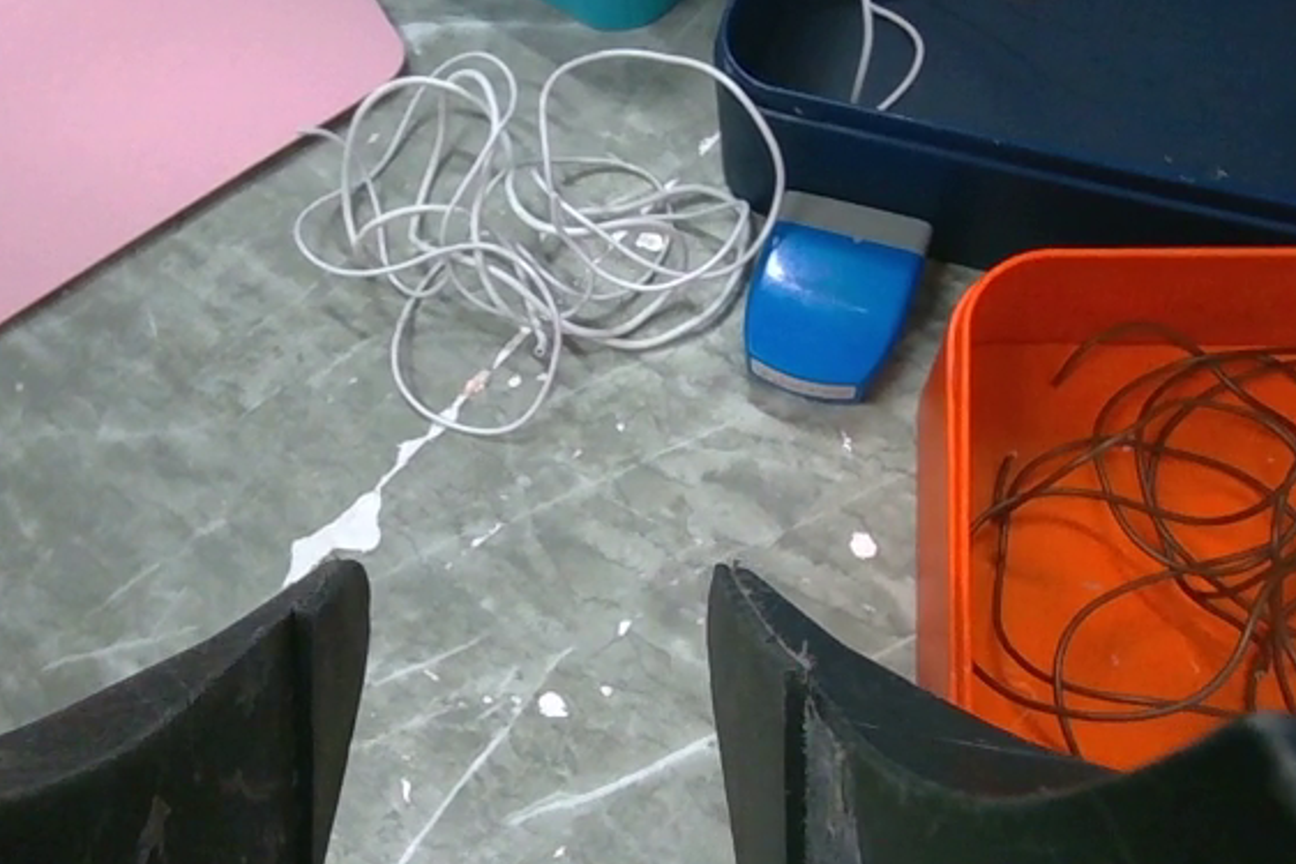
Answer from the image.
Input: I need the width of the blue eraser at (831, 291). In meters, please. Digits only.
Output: 0.041
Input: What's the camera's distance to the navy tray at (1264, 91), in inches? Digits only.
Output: 11.2
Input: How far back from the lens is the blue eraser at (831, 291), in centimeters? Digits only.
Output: 27.0
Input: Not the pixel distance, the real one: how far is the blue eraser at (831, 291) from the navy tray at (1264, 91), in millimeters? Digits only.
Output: 143
